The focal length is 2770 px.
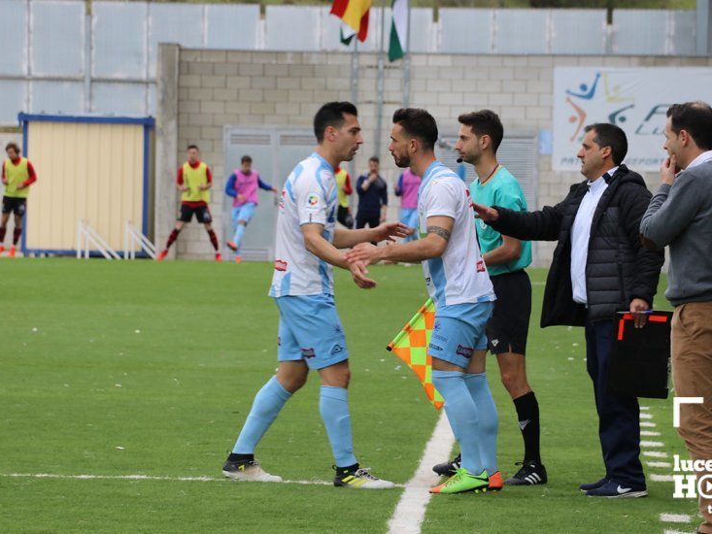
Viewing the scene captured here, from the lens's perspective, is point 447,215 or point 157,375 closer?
point 447,215

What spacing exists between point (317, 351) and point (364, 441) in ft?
10.3

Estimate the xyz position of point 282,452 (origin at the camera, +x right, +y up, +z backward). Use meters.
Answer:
(-0.43, -1.07, -16.02)

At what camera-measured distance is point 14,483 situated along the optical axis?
13679 millimetres

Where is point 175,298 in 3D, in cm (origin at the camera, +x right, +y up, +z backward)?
(-232, -41, -3567)

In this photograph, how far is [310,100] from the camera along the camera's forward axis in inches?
2413

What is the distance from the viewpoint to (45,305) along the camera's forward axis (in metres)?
33.4

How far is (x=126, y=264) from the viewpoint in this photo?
48.0 meters

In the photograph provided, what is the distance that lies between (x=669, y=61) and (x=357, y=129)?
1826 inches

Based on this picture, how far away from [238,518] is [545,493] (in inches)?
88.9

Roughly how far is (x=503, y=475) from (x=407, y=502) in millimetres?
2000

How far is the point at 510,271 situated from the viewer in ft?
49.2

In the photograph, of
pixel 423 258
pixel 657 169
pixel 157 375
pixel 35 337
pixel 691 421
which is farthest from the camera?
pixel 657 169

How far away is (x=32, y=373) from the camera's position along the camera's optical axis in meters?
23.0

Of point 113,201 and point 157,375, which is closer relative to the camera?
point 157,375

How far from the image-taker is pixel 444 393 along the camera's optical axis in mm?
13811

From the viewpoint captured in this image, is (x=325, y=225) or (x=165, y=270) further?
(x=165, y=270)

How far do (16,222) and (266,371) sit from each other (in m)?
31.0

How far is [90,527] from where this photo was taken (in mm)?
11739

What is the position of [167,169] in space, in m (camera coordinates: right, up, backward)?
(-4.09, 2.12, -60.30)

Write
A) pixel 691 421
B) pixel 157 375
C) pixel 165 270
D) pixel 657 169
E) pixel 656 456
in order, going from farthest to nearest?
pixel 657 169 > pixel 165 270 > pixel 157 375 > pixel 656 456 > pixel 691 421

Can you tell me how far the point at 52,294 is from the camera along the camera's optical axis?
3580 cm

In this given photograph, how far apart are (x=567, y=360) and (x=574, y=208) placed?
12.0 m
